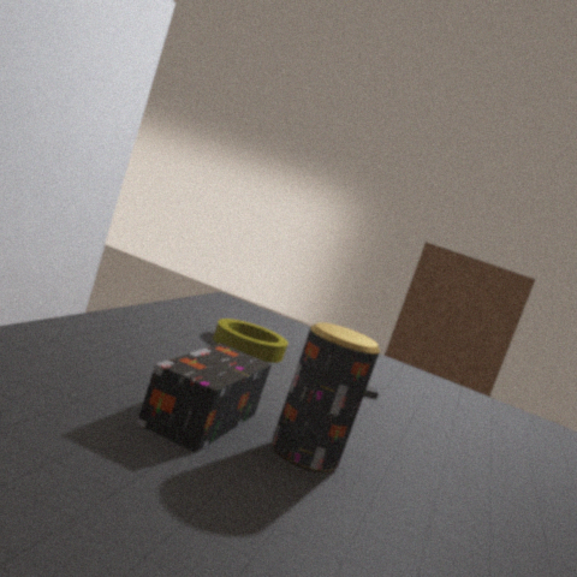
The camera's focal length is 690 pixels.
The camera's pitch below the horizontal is 9°.
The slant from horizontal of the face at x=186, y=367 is 0°.
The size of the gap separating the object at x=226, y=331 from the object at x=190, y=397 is 18.8 centimeters.
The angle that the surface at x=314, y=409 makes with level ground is 90°.
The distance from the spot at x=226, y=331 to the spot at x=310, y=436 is 33.4 centimeters.
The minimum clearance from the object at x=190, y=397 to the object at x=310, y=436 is 3.6 centimeters.
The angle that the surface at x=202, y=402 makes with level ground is 90°.
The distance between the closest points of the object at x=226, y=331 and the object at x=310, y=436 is 24.6 centimeters.
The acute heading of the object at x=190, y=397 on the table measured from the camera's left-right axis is 71°.
